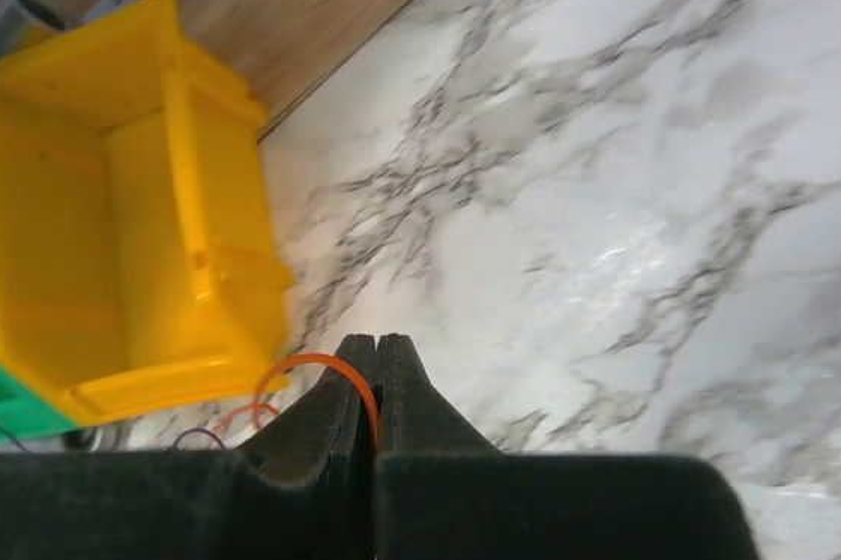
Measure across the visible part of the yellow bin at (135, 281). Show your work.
True span ≈ 18.2 cm
Opposite edges: (93, 25), (153, 409)
Apparent span = sqrt((153 - 93)^2 + (409 - 25)^2) = 389 px
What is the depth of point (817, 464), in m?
0.22
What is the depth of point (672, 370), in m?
0.25
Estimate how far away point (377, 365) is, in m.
0.12
